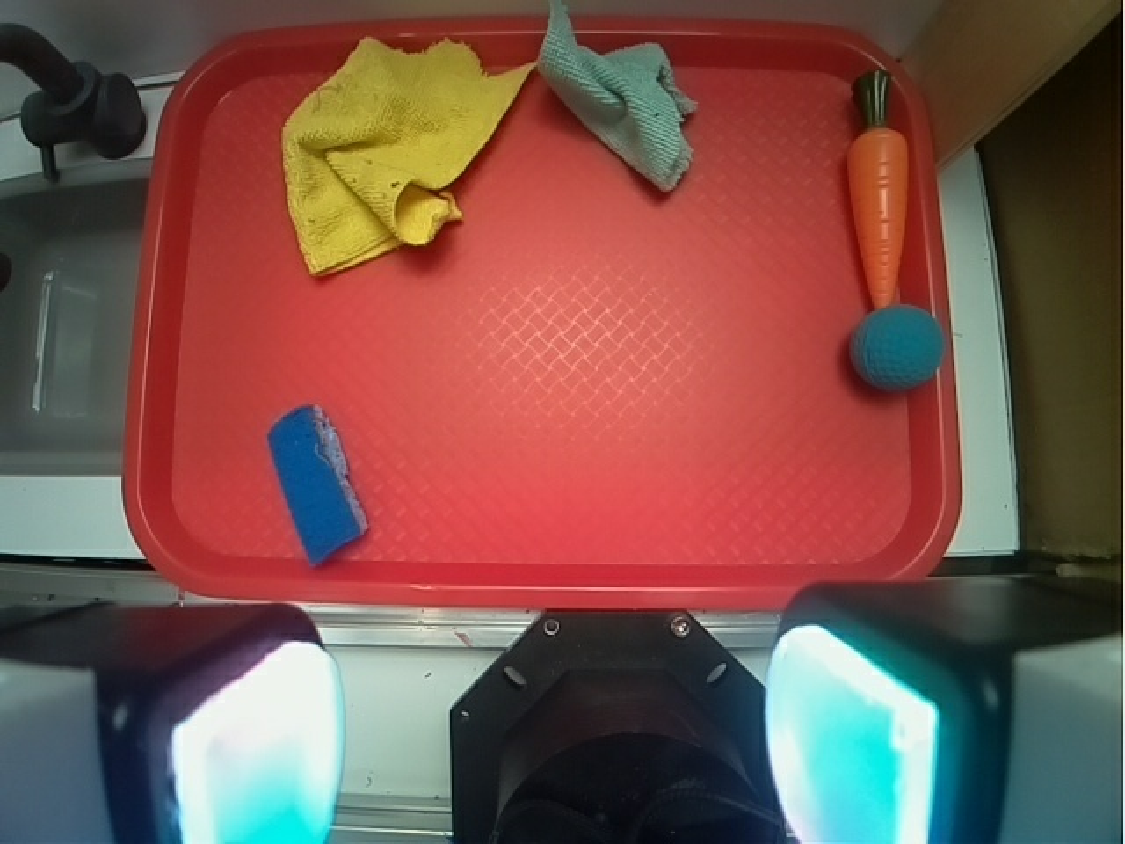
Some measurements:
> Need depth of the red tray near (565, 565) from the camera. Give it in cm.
29.0cm
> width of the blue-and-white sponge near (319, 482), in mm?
33mm
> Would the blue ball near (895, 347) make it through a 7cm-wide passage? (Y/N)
Y
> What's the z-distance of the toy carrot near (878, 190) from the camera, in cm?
28.5cm
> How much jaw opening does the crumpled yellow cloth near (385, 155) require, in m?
0.091m
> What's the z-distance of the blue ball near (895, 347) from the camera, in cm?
27.1cm
